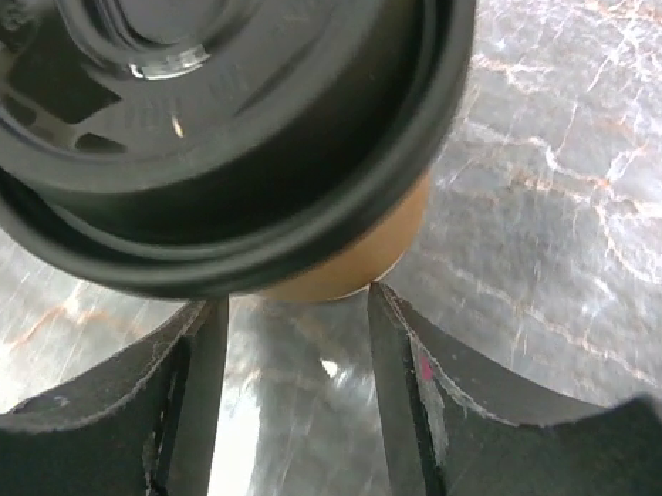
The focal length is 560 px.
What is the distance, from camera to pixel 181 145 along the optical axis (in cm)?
6.4

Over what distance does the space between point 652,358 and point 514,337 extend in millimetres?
33

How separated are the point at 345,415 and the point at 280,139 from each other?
4.28 inches

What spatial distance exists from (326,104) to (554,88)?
0.416ft

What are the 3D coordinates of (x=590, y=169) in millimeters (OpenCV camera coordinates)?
(73, -22, 159)

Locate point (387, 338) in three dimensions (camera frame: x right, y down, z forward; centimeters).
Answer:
(1.2, 2.0, 12.3)

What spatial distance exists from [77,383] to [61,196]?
32 mm

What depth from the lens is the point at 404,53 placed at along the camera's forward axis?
0.240ft

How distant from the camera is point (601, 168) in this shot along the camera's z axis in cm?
15.8

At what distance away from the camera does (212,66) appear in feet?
0.216

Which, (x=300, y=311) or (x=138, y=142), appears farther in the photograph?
(x=300, y=311)

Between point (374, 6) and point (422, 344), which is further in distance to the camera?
point (422, 344)

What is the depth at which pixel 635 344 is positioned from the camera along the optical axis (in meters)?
0.145

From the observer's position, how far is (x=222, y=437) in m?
0.161

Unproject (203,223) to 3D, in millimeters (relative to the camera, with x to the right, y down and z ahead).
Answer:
(-17, -3, 73)

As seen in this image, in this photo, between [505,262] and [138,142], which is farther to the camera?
[505,262]

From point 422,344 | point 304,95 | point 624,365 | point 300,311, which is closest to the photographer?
point 304,95

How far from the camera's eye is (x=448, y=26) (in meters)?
0.074

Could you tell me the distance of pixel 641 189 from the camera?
0.506 feet

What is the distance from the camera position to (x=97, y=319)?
0.180 meters

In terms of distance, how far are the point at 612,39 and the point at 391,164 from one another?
13.1 centimetres

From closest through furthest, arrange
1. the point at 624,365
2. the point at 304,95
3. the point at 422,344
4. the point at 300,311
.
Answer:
the point at 304,95 → the point at 422,344 → the point at 624,365 → the point at 300,311

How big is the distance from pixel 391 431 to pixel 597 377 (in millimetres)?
60
